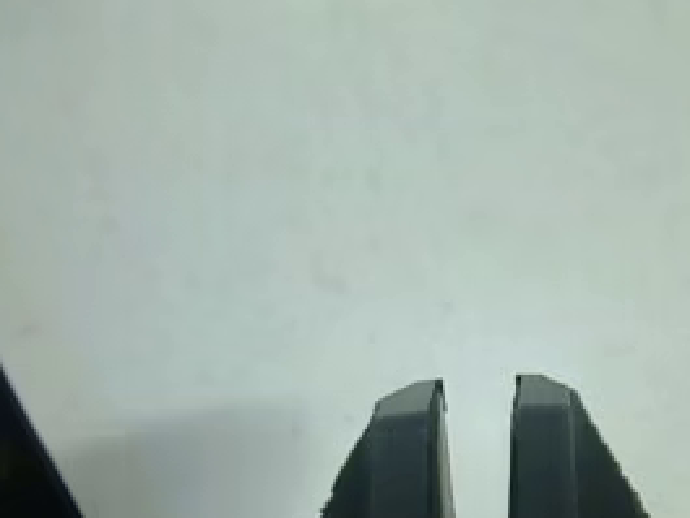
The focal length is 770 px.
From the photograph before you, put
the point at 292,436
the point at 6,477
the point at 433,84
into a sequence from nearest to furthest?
the point at 6,477 < the point at 292,436 < the point at 433,84

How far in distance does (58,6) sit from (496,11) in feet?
0.316

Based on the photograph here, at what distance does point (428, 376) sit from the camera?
17.2 centimetres

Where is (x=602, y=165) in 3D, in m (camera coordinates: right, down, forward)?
(0.066, -0.025, 0.202)

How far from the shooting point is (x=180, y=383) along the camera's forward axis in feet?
0.513

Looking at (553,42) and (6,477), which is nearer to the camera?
(6,477)

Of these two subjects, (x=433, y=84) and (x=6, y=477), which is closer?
(x=6, y=477)

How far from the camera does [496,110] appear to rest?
0.195 m

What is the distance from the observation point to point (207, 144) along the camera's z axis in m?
0.171

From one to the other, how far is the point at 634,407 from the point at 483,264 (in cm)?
5.5

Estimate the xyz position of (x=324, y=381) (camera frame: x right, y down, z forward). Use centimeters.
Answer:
(-0.5, 2.6, 16.5)

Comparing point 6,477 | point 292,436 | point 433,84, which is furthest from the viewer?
point 433,84

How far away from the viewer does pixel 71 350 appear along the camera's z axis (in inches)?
6.00

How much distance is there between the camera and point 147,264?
161mm

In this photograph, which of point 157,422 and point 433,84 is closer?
point 157,422

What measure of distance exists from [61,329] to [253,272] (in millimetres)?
37

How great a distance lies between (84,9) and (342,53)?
5.0cm

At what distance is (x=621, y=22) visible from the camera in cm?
21.5

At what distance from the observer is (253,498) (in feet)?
0.507

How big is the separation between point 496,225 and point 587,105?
45mm

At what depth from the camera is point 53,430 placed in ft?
0.484

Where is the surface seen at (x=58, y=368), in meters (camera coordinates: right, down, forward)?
(-0.052, 0.021, 0.151)

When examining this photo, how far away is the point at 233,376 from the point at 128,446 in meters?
0.023
